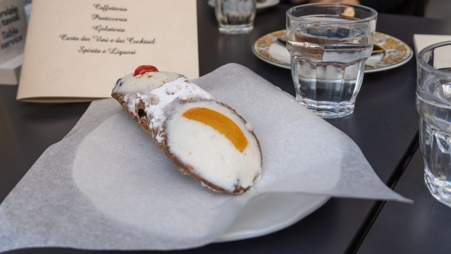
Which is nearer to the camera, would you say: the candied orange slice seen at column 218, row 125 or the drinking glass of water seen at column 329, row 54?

The candied orange slice is closest.

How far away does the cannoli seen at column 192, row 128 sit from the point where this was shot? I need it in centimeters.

The camera is 40.3 cm from the cannoli seen at column 192, row 128.

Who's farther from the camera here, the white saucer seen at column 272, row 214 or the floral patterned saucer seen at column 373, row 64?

The floral patterned saucer is deeper.

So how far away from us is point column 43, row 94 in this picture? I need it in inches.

Approximately 20.7 in.

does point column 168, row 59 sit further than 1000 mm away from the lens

Nope

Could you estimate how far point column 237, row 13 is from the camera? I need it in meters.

Maybe 0.728 m.

